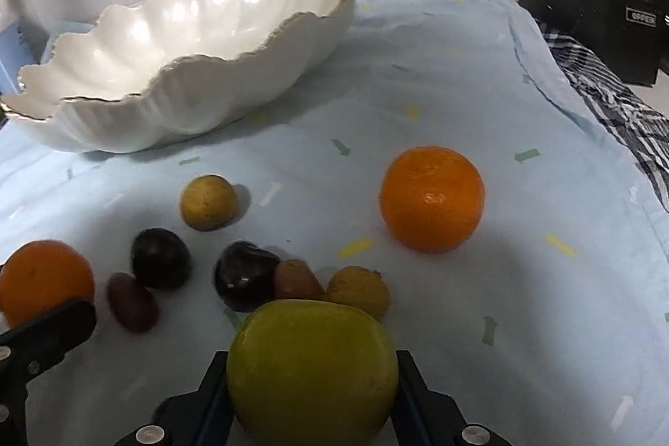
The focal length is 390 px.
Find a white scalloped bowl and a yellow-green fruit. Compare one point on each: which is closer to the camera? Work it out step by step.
White scalloped bowl: pixel (170, 68), depth: about 15.1 cm
Yellow-green fruit: pixel (311, 372), depth: about 8.6 cm
Comparison: 8.6 < 15.1
Closer to the camera: yellow-green fruit
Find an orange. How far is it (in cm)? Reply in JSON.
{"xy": [431, 191], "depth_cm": 14.1}
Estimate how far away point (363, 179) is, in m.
0.187
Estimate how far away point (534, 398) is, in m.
0.113
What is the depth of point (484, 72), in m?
0.245
